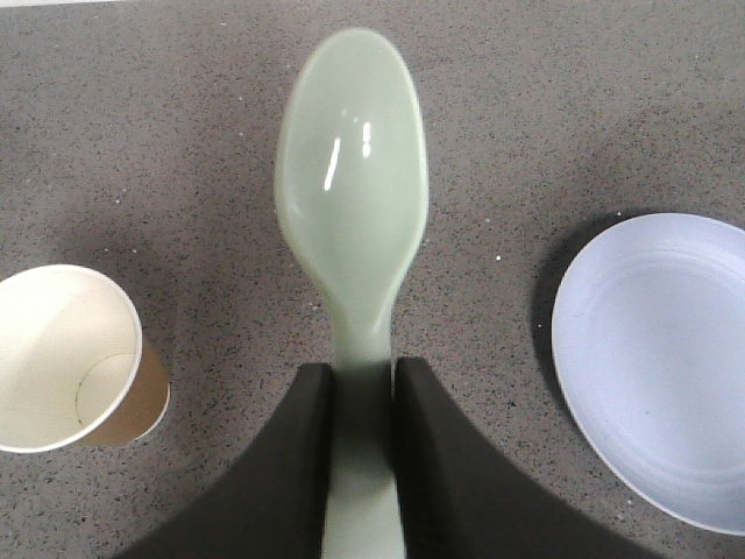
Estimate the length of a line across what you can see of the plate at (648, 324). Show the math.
Actual span ≈ 20.1 cm
Edge pixels: (648, 216), (648, 500)
Span in the image = 500 - 216 = 284 px
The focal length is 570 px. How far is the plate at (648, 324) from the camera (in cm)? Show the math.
Distance from the camera = focal length × actual span / span in the image = 570 × 20.1 / 284 = 40.3 cm
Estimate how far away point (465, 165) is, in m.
0.483
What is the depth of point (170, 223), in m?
0.446
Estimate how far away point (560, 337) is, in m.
0.397
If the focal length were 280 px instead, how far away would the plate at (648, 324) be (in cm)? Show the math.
Distance from the camera = focal length × actual span / span in the image = 280 × 20.1 / 284 = 19.8 cm
